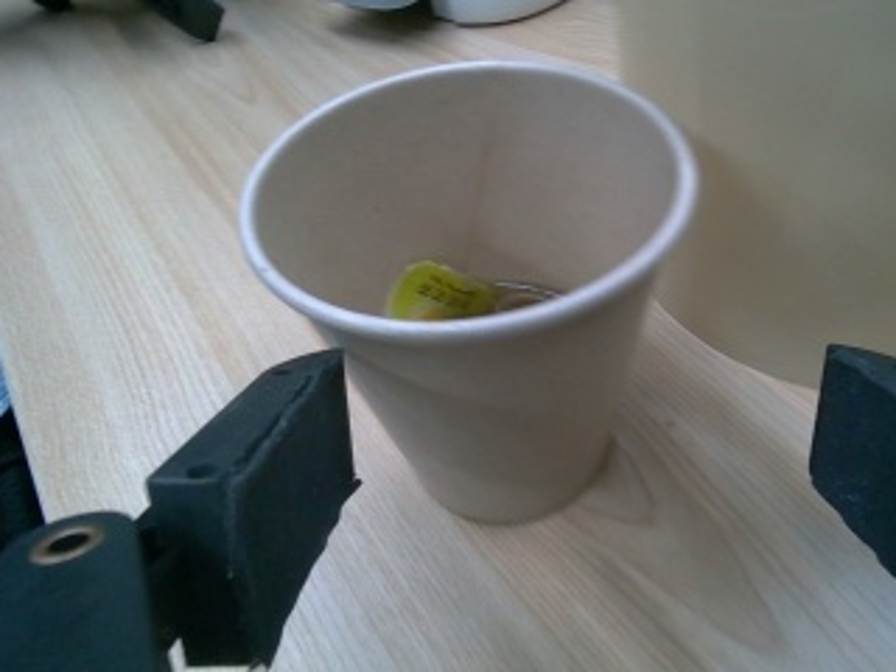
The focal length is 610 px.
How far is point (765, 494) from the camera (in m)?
0.15
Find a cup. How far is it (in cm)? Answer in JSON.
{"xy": [502, 169], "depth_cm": 13.5}
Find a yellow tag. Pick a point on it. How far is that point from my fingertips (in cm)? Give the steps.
Where the fingertips would meet: pixel (576, 371), depth ≈ 11.2 cm
Yellow tag: pixel (435, 292), depth ≈ 14.3 cm
Ahead = object depth - fingertip depth = 14.3 - 11.2 = 3.1 cm
Right of the fingertips ≈ -3.0 cm
Down from the fingertips ≈ -1.7 cm
Total distance = √(ahead² + right² + down²) = √(3.1² + (-3.0)² + (-1.7)²) = 4.6 cm
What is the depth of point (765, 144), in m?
0.12
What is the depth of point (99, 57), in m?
0.33
